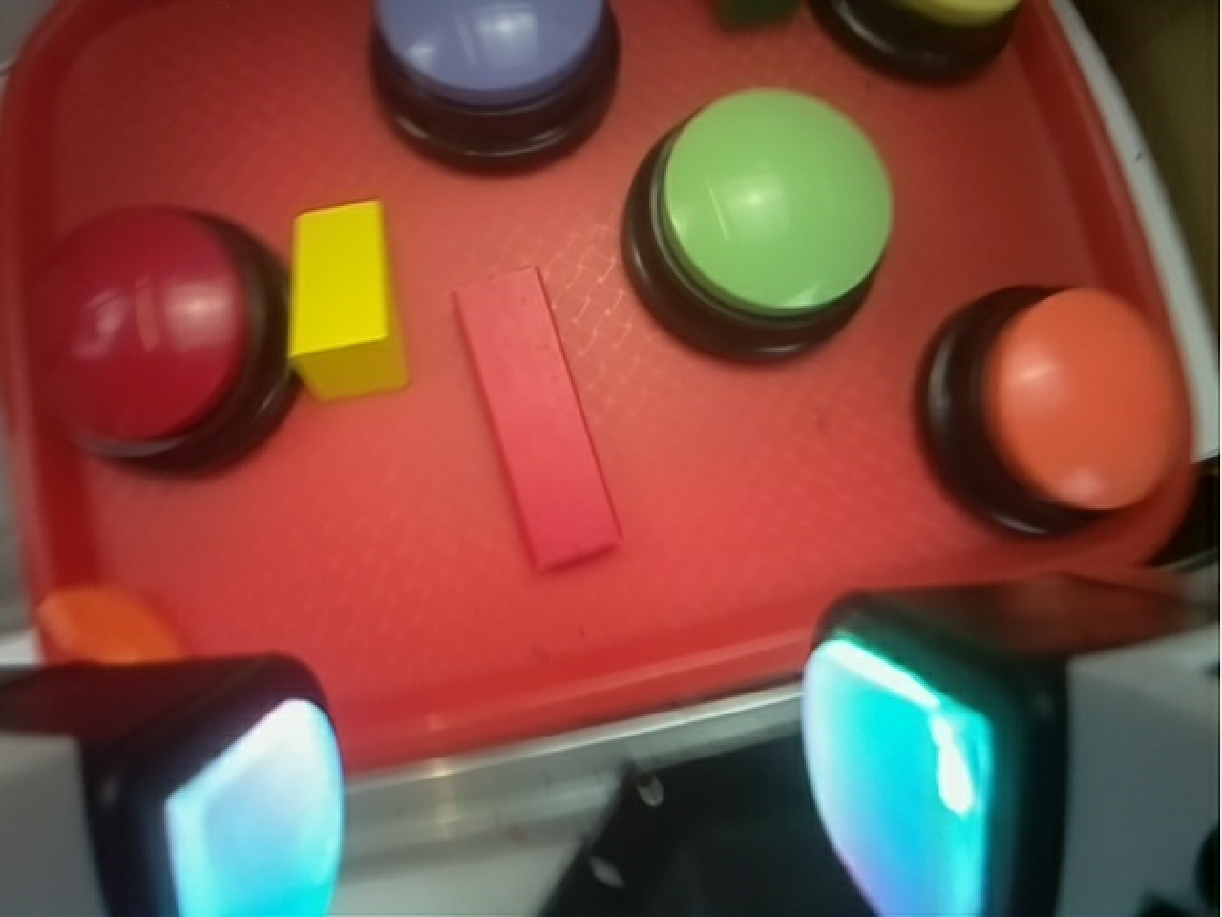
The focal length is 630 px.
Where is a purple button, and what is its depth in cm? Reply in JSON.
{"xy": [491, 60], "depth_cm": 19.4}
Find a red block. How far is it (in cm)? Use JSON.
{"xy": [537, 415], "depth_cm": 20.1}
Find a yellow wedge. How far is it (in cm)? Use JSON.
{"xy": [350, 300], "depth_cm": 19.6}
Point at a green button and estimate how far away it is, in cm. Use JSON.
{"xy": [770, 207], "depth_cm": 18.8}
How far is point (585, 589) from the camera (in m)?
0.21
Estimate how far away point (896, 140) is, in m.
0.23
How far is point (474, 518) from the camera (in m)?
0.21
